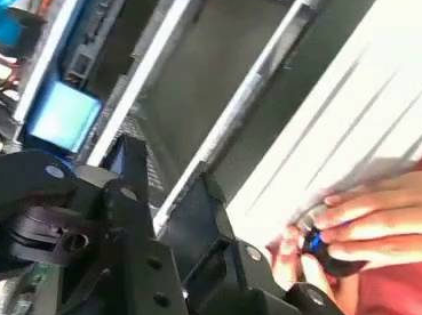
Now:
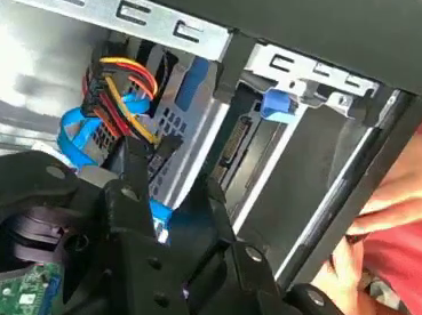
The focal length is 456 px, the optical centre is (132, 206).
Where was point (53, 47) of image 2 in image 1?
out of view
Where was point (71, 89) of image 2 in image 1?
out of view
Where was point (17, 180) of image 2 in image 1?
on the gripper
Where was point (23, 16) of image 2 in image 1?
out of view
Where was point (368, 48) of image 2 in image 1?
out of view
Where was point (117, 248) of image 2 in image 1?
on the gripper
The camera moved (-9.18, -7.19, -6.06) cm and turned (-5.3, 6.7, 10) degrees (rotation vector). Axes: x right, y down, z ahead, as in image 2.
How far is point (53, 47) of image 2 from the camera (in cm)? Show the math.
Same point in image 1: out of view, so can't triangulate
Depth by eye ~ 31.4 cm
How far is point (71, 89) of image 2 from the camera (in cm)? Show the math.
Same point in image 1: out of view, so can't triangulate
Depth by eye ~ 33.7 cm
